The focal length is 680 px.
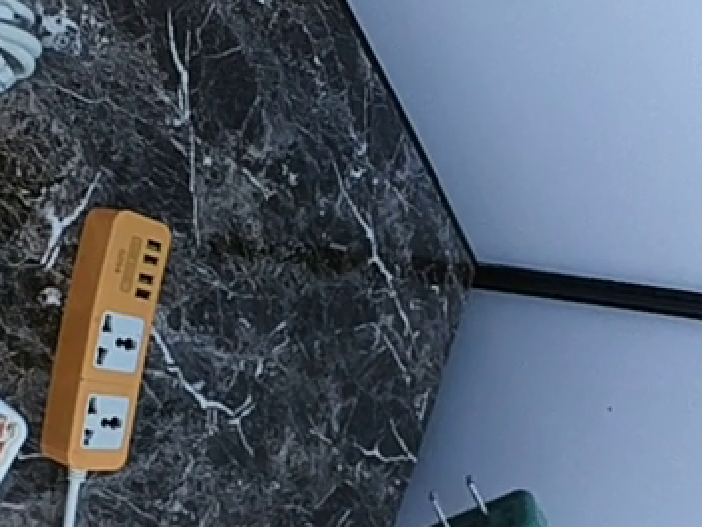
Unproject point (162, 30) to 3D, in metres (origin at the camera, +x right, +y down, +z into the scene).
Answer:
(-0.129, -0.159, 0.436)

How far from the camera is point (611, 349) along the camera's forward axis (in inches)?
36.99

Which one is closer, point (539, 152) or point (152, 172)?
point (152, 172)

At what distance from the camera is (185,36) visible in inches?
17.97

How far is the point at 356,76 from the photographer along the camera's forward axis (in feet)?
2.147

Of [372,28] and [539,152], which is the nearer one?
[372,28]

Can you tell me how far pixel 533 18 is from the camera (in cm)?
59.1

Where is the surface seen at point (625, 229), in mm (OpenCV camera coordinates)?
(353, -47, 833)

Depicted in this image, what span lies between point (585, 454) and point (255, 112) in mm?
648

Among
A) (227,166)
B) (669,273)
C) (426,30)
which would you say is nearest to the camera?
(227,166)

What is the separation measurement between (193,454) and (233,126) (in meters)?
0.255

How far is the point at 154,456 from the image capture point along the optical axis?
1.541ft

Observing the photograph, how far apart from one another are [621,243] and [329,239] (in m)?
0.439

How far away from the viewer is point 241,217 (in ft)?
1.751

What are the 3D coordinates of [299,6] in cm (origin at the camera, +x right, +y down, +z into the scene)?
(-4.6, -22.1, 56.1)

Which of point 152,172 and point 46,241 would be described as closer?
point 46,241

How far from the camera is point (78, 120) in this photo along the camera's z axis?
389mm

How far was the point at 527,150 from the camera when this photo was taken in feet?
2.514

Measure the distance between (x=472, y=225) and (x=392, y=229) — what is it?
0.244 m

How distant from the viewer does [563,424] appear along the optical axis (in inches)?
35.86

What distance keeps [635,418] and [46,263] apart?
0.785m

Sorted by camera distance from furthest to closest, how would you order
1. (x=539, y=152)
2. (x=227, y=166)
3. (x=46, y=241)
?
1. (x=539, y=152)
2. (x=227, y=166)
3. (x=46, y=241)

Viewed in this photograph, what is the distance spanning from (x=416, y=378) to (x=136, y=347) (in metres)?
0.510
